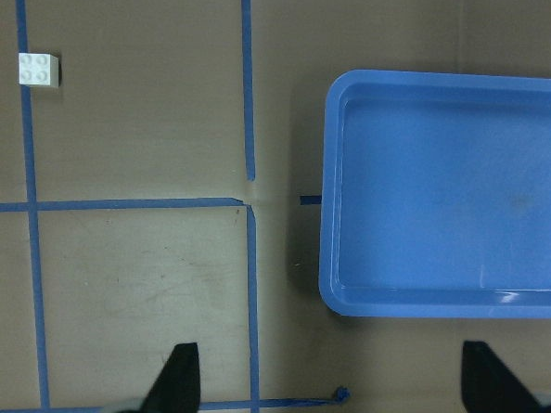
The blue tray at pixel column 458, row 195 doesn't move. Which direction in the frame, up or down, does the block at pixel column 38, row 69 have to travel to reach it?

down

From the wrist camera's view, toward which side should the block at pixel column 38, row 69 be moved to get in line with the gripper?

right

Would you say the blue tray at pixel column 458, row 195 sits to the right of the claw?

Yep

